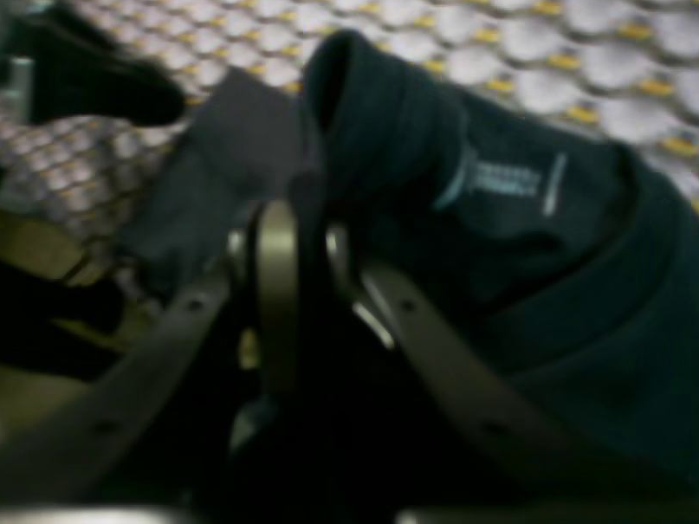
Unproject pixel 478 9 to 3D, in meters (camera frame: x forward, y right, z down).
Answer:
(0.246, 0.064, -0.128)

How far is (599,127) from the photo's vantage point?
214mm

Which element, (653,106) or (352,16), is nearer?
(653,106)

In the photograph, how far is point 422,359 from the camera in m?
0.071

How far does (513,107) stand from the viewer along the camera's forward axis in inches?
9.06

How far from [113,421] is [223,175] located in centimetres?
25.3

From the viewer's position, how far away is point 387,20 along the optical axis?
26.8 cm

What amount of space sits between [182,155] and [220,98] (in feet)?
0.151

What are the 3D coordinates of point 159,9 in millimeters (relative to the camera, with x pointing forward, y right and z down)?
(359, -149, -198)

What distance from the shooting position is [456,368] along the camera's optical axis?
0.069 meters

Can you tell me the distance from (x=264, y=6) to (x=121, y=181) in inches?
6.28

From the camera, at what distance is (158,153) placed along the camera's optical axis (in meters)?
0.328

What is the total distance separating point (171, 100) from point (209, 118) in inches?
1.04

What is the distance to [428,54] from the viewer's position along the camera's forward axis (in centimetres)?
25.4

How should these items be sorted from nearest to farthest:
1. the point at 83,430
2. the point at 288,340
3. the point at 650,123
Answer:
the point at 83,430, the point at 288,340, the point at 650,123

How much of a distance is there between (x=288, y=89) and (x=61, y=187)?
21.5cm

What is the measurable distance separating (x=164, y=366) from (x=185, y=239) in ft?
0.790

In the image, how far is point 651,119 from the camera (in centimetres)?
20.7

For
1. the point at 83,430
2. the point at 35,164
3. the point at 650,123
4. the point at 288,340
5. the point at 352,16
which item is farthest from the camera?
the point at 35,164

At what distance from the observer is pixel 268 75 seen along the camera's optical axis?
299 millimetres

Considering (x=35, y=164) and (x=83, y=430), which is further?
(x=35, y=164)

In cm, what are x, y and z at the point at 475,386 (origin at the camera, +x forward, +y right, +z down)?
(6.6, 1.7, 1.7)

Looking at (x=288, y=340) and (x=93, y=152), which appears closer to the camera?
(x=288, y=340)
